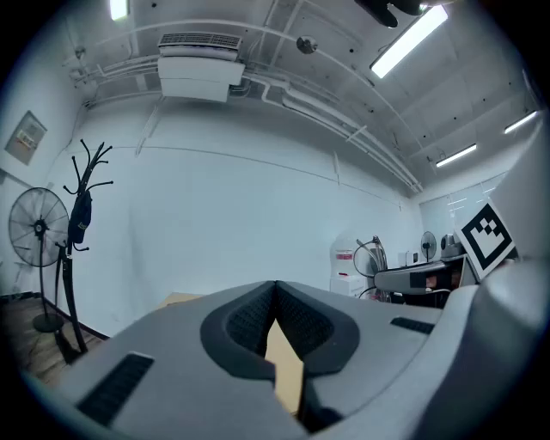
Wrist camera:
Question: The surface at [354, 163] or the surface at [267, 227]: which one is farther away from the camera?
Answer: the surface at [354, 163]

Question: i need the depth for the surface at [208, 202]
Answer: 1.26 m

Question: How far is the surface at [190, 223] from the surface at [354, 163]?
Answer: 3.18 m

Question: Guess how far the surface at [390, 192] is from the lens.
Answer: 3.03 m

Question: Taking depth into account, what's the distance between the surface at [390, 192] and the surface at [252, 113]?
Answer: 4.07 m

Question: How far back from the lens is the surface at [252, 113]?
Answer: 1.79 m

Question: Camera-to-surface at [190, 223] range?
Answer: 1.15 m

Question: the depth at the surface at [267, 226]?
Answer: 1.44 m

